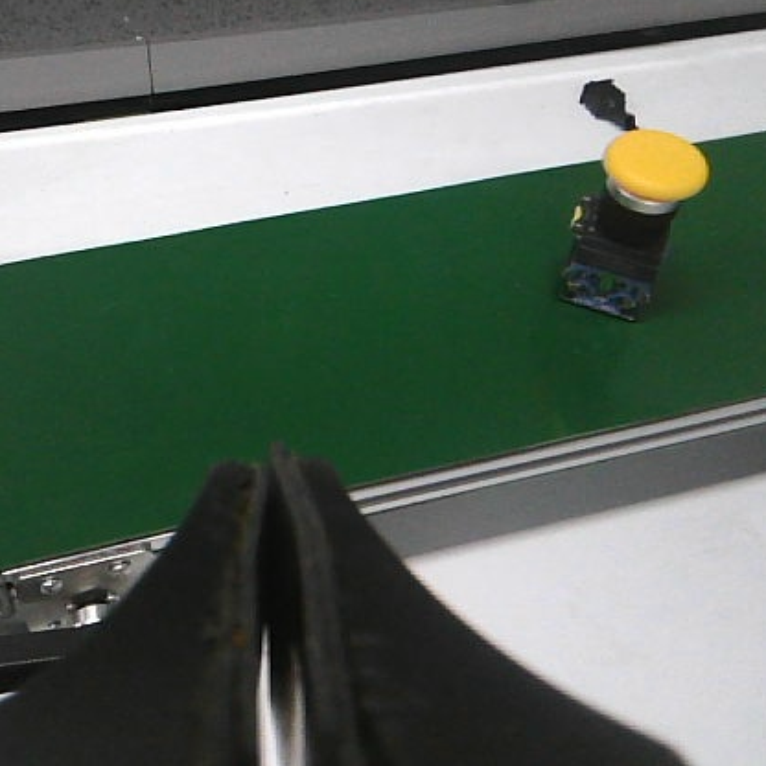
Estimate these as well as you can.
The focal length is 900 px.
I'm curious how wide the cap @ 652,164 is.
around 3.8 centimeters
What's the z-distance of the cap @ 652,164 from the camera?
around 35.3 centimeters
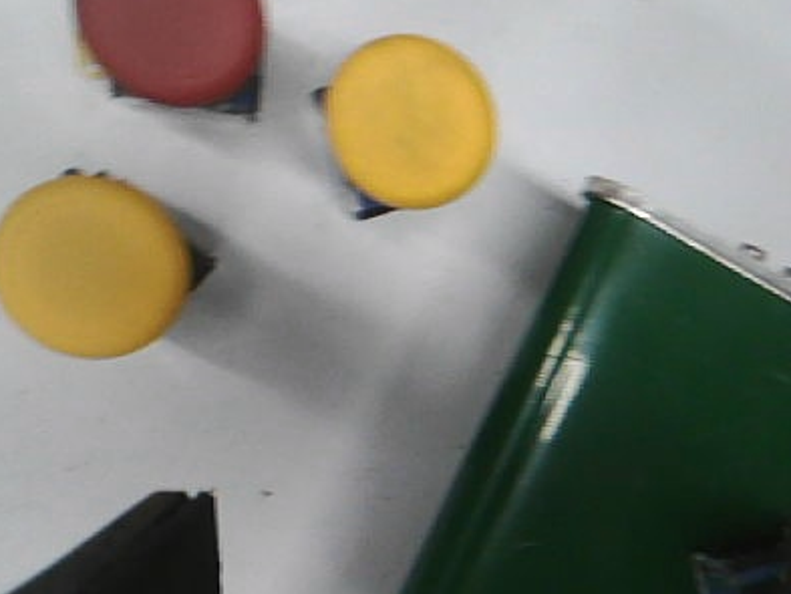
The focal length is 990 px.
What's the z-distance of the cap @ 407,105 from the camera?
around 21.8 centimeters
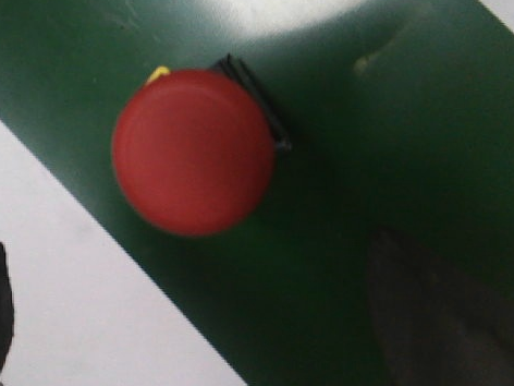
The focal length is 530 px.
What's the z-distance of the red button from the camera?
around 12.1 centimeters
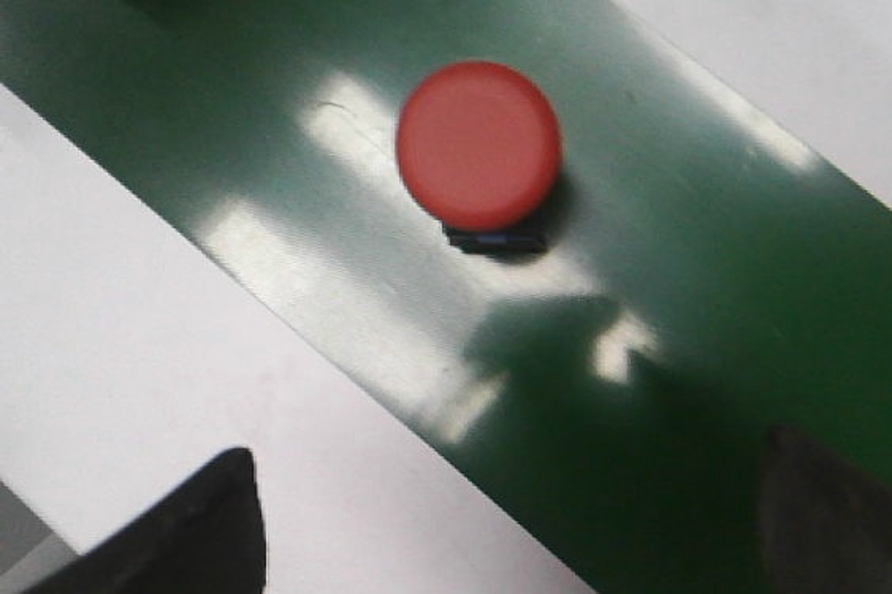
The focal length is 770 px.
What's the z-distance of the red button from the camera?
around 17.3 centimeters
